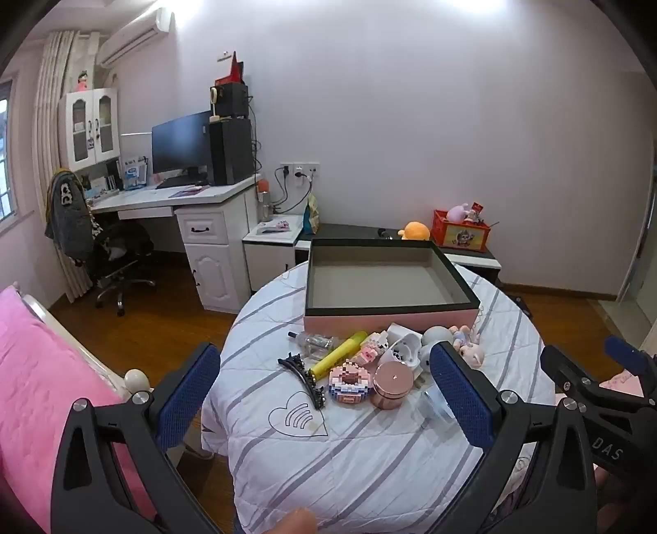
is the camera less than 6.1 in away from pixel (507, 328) no
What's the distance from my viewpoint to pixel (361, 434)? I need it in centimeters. The depth is 23.8 cm.
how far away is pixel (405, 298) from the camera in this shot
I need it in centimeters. The camera is 45.2 cm from pixel (405, 298).
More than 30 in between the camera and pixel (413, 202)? yes
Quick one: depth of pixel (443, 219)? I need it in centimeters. It's roughly 131.7 cm from the lens.
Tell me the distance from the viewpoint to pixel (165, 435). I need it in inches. I'd say 2.3 in.
